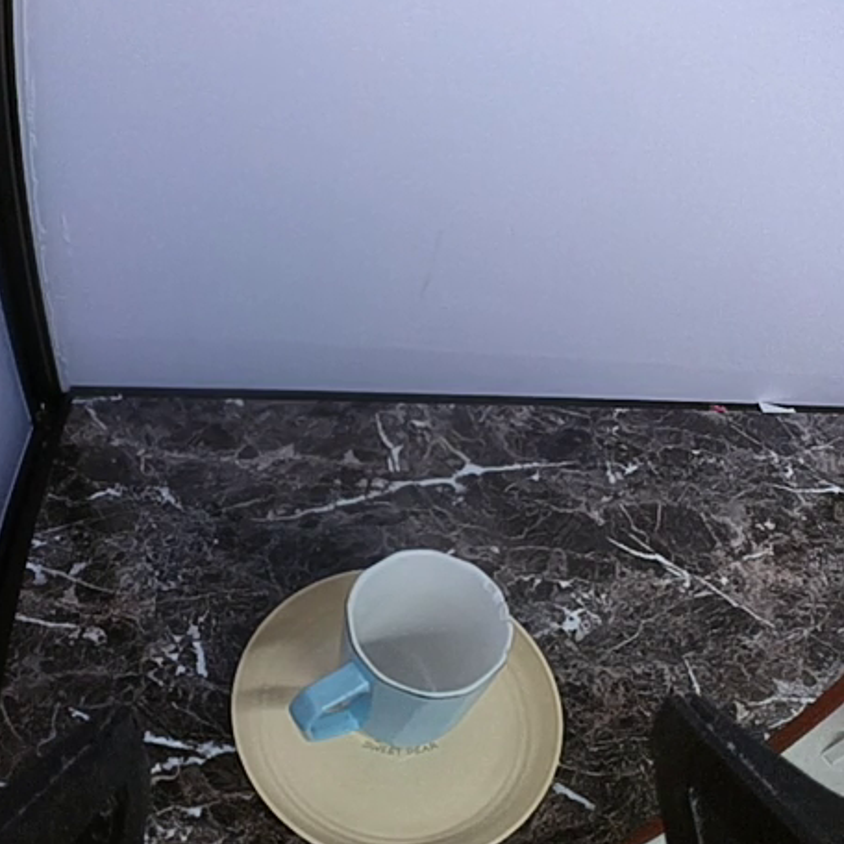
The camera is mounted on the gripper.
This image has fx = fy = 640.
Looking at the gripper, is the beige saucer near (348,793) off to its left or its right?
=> left
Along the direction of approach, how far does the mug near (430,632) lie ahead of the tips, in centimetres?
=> roughly 20 cm
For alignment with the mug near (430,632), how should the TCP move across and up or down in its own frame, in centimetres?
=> right: 2 cm, down: 17 cm
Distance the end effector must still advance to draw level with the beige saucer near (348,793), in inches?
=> roughly 5 in
